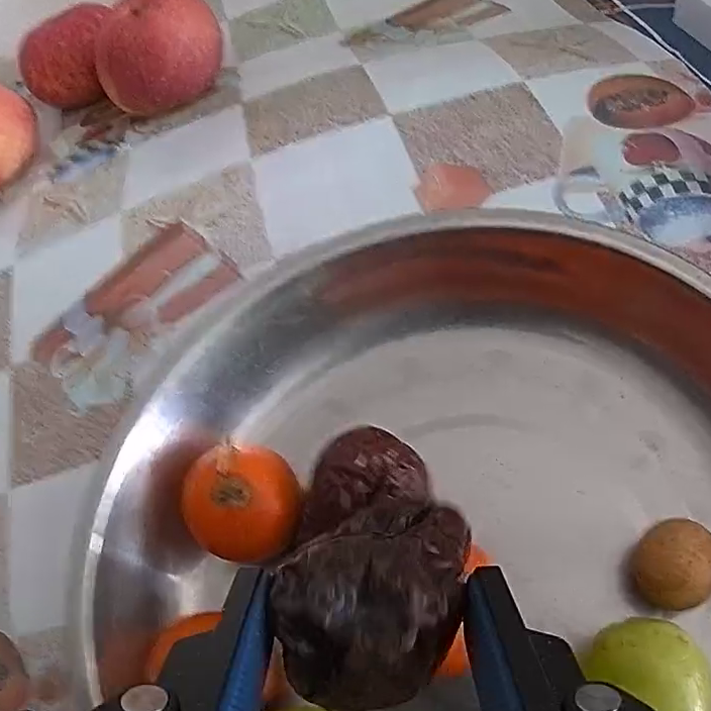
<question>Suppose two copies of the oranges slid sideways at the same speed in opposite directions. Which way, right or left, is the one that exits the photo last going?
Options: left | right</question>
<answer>right</answer>
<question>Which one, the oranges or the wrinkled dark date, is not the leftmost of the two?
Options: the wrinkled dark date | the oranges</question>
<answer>the wrinkled dark date</answer>
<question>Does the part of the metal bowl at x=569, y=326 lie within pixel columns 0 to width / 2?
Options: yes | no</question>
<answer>no</answer>
